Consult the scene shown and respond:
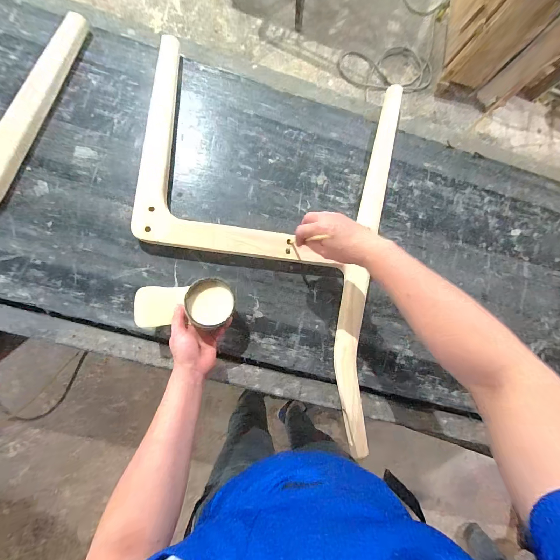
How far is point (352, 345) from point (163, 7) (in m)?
1.80

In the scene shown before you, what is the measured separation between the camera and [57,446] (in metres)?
1.10

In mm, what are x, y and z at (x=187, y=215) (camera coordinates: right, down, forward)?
(-185, -129, 549)

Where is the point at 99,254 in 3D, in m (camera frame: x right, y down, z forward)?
(-0.349, -0.049, 0.531)

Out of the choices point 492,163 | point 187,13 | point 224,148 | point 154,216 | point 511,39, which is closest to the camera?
point 154,216

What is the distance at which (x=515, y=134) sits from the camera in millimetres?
1491

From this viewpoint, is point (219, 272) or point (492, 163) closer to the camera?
point (219, 272)

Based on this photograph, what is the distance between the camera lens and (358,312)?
54.2cm

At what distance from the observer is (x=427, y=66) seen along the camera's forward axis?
4.816ft

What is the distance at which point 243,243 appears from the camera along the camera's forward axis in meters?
0.54

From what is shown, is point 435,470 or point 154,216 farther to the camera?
point 435,470

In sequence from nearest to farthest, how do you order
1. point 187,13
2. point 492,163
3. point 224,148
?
point 224,148
point 492,163
point 187,13

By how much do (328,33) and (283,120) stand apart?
4.149 ft

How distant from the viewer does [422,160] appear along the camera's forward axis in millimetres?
621

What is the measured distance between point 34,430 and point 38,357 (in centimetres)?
28.2

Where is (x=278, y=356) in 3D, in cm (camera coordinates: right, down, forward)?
(-0.4, 15.2, 54.3)

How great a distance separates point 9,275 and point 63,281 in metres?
0.09

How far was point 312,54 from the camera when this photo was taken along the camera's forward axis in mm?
1397

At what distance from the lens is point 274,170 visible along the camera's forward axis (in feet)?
1.94

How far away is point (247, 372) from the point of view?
0.55m

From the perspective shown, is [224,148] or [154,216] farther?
[224,148]

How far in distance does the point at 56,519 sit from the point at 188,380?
122.8 centimetres

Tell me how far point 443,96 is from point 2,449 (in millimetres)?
2495
